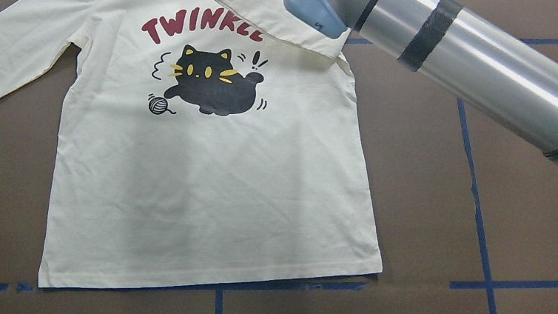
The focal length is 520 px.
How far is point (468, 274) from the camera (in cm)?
76.5
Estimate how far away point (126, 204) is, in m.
0.794
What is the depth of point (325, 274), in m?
0.762
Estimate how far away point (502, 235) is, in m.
0.789
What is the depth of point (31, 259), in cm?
76.5
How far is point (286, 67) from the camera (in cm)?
88.0
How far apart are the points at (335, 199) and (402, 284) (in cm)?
15.3
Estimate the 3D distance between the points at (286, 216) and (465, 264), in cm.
27.4
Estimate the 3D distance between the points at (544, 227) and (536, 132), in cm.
40.6
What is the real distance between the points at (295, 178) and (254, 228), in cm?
10.2
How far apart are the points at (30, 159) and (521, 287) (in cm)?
77.1
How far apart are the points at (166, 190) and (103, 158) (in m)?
0.114
